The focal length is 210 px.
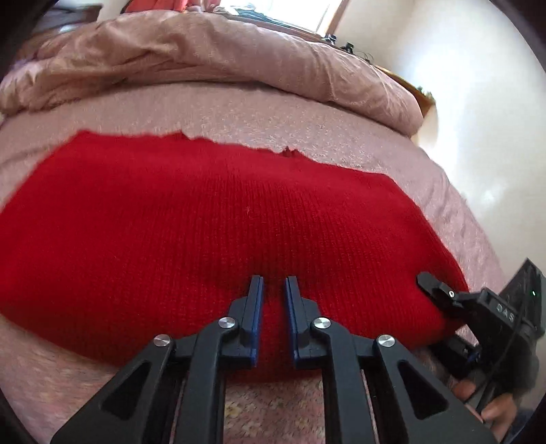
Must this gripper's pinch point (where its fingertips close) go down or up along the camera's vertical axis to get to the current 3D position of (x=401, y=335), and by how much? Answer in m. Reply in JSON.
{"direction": "down", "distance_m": 0.034}

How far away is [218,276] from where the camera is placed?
0.10 meters

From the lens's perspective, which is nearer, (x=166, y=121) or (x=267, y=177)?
(x=267, y=177)

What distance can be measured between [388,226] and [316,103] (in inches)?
17.35

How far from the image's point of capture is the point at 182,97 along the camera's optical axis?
29.9 cm

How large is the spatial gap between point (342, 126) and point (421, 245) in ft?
1.13

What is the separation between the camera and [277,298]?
0.11 metres

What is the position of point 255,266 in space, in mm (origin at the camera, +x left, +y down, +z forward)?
(9, 20, 112)

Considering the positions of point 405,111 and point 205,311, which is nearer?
point 205,311

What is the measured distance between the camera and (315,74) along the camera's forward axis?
0.41 meters

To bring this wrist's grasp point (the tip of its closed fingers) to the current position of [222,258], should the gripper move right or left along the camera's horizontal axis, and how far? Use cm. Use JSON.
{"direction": "left", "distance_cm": 2.6}

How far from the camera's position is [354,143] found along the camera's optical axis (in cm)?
36.3

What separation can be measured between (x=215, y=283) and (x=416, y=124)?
879 mm

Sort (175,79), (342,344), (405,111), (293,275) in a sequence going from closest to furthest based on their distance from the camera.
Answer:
(342,344) → (293,275) → (175,79) → (405,111)

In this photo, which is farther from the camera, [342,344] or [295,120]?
[295,120]

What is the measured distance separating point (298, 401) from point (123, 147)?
246 mm

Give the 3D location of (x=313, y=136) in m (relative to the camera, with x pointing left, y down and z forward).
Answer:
(-0.068, -0.153, 0.319)

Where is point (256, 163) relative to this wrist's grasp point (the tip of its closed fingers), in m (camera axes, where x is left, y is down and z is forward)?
(0.013, -0.091, 0.042)

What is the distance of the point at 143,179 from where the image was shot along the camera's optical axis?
0.12m

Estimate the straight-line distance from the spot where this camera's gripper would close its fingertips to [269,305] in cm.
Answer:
2.9

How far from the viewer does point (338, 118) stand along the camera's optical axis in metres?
0.44

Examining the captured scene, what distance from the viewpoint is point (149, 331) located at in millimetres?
77

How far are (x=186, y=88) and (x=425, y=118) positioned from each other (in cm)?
194.3

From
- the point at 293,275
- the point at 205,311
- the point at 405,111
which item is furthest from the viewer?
the point at 405,111

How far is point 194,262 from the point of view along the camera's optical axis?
0.339 ft

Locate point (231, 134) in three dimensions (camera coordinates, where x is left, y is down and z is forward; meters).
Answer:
(0.053, -0.125, 0.253)

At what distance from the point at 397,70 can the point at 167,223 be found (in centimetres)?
261.0
